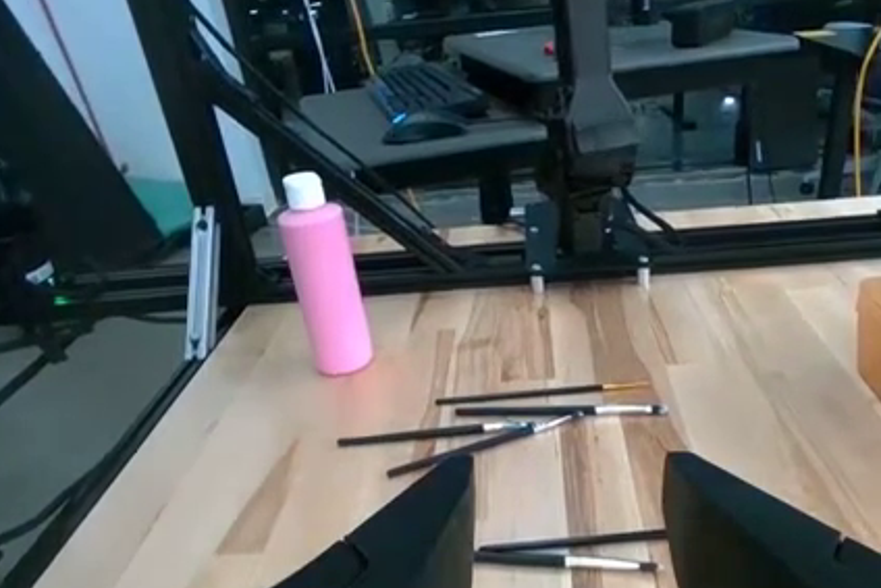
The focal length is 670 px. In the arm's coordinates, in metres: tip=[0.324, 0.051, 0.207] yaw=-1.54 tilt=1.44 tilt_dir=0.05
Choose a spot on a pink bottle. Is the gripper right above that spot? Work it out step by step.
Pink bottle: pixel (316, 237)
Spot straight below the gripper: below the picture
Gap right in the picture: about -0.172 m
Gap up in the picture: about 0.401 m
Picture right, in the arm's axes = (cos(yaw), sin(yaw)) = (cos(-1.54), sin(-1.54)) = (0.031, -1.000)
Picture up, in the arm's axes = (-sin(yaw), cos(yaw)) = (1.000, 0.031)
Move = gap right * picture right + gap up * picture up = -0.172 * (0.031, -1.000) + 0.401 * (1.000, 0.031) = (0.396, 0.184) m
Target = tip + move = (0.324, 0.051) + (0.396, 0.184) = (0.720, 0.235) m
Distance to move = sqrt(0.396^2 + 0.184^2) = 0.437 m
Lined up (within 0.02 m)? 0.437 >= 0.02, so no
